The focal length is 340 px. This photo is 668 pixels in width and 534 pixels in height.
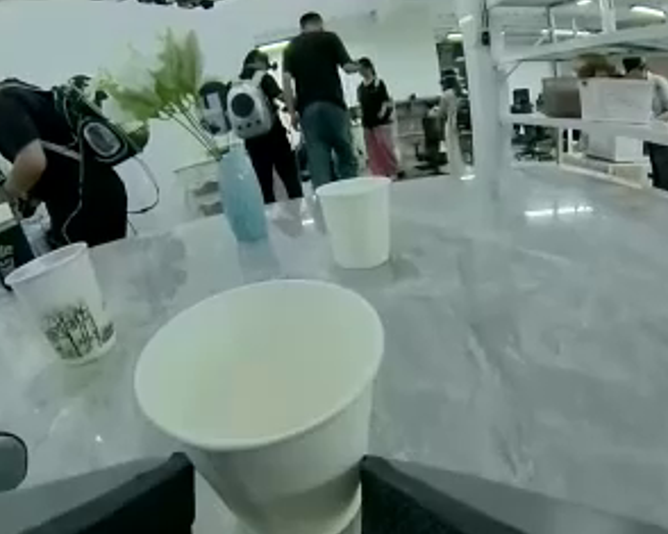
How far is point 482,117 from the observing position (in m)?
2.571

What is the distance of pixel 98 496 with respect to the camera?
0.200 feet

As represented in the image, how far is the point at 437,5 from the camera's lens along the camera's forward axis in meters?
4.399

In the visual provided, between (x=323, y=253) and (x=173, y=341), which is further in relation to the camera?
(x=323, y=253)

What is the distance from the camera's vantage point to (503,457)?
13.1 cm

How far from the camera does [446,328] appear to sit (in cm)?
22.2

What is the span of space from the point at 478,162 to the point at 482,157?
62 mm

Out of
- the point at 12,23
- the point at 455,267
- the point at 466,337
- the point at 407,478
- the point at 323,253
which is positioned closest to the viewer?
the point at 407,478

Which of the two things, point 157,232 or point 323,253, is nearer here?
point 323,253

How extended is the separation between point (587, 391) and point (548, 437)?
0.040 meters

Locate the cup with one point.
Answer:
(260, 391)

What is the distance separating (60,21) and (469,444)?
4519mm

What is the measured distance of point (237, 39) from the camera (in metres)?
3.209

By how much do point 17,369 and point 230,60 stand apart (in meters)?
3.819

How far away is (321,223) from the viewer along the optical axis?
481 millimetres

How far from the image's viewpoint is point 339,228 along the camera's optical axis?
1.024 ft

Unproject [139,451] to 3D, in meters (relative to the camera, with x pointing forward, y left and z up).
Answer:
(0.150, 0.102, -0.099)

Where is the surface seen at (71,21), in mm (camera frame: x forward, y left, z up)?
(2515, 2565, 2625)
